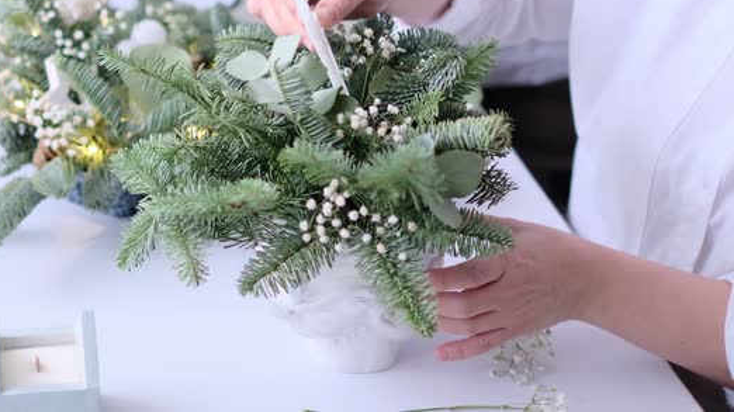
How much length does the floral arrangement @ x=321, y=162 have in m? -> ~0.33 metres
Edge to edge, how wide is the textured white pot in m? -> ~0.11 metres
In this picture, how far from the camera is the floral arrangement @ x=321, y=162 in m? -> ~1.29 metres
